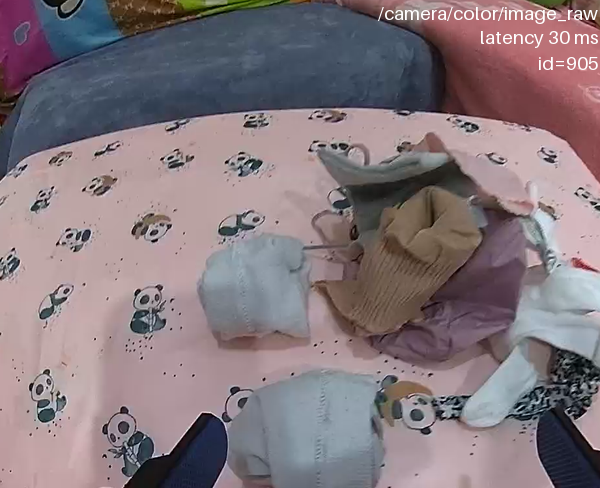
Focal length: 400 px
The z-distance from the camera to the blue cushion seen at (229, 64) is 546 millimetres.
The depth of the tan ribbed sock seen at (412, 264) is 175 millimetres.
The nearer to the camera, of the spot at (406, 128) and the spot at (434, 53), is the spot at (406, 128).
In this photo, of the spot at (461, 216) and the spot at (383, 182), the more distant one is the spot at (383, 182).
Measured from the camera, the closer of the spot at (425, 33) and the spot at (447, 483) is the spot at (447, 483).
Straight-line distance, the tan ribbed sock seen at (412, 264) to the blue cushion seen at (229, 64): 489 millimetres.
